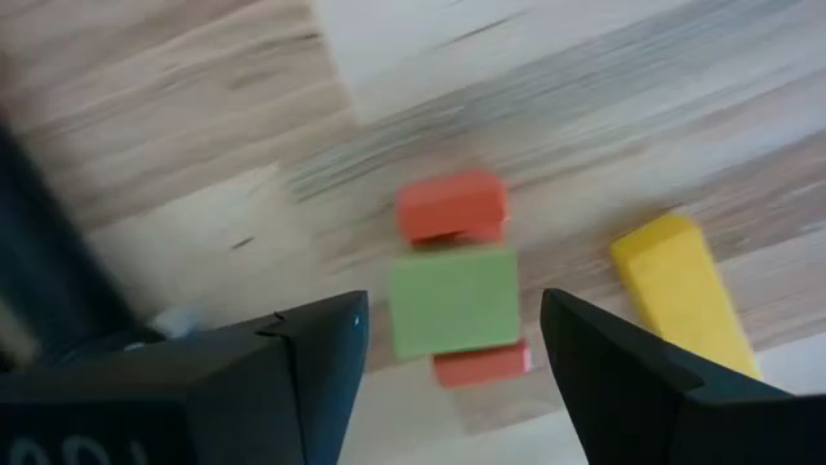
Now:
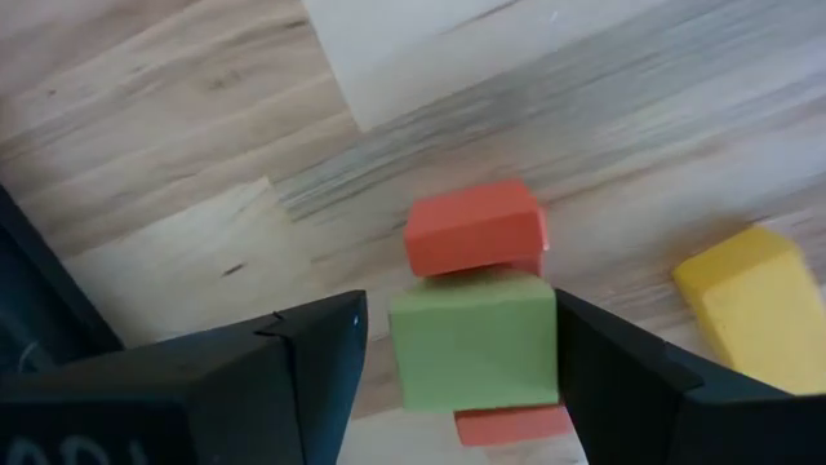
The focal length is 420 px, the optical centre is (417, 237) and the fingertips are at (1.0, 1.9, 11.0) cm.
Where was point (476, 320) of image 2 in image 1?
[455, 272]
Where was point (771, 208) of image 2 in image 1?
[682, 197]
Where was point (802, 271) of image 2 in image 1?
[704, 250]
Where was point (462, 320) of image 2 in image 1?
[444, 273]
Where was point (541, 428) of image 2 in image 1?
[506, 368]
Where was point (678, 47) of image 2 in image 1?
[611, 68]
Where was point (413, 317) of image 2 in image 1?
[405, 275]
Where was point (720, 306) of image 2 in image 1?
[643, 276]
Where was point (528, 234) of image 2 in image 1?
[494, 207]
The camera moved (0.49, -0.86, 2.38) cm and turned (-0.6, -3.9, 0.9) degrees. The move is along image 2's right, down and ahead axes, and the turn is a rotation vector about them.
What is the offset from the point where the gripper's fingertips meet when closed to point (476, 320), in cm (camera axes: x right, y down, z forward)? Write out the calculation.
In image 1: (455, 272)
Lens distortion: small
Corrected for the turn = (455, 272) rotated by (0.6, 3.9, -0.9) degrees = (485, 267)
Parallax in y = 267 - 320 = -53 px
Pixels from centre = 267 - 237 = 30 px
Depth = (focal length × move down - pixels from centre × move ahead) / parallax = (420 × (-0.86) - 30 × 2.38) / (-53) = (-361.2 - 71.4) / (-53) = -432.6 / (-53) = 8.2 cm
Right of the camera = (x - centre x) × depth / focal length = (476 - 417) × 8.2 / 420 = 1.2 cm
Down from the camera = (y - centre y) × depth / focal length = (320 - 237) × 8.2 / 420 = 1.6 cm
From the fingertips = (right, down, depth) - fingertips = (1.2, 1.6, 8.2) - (1.0, 1.9, 11.0) = (0.2, -0.3, -2.8) cm
Between the fingers? maybe
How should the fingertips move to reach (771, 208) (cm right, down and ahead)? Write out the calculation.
In image 1: (682, 197)
Lens distortion: small
Corrected for the turn = (682, 197) rotated by (0.6, 3.9, -0.9) degrees = (723, 186)
Parallax in x = 723 - 771 = -48 px
Pixels from centre = 723 - 417 = 306 px
Depth = (focal length × move right - pixels from centre × move ahead) / parallax = (420 × 0.49 - 306 × 2.38) / (-48) = (205.8 - 728.28) / (-48) = -522.48 / (-48) = 10.9 cm
Right of the camera = (x - centre x) × depth / focal length = (771 - 417) × 10.9 / 420 = 9.2 cm
Down from the camera = (y - centre y) × depth / focal length = (208 - 237) × 10.9 / 420 = -0.8 cm
From the fingertips = (right, down, depth) - fingertips = (9.2, -0.8, 10.9) - (1.0, 1.9, 11.0) = (8.2, -2.7, -0.1) cm
Between the fingers? no
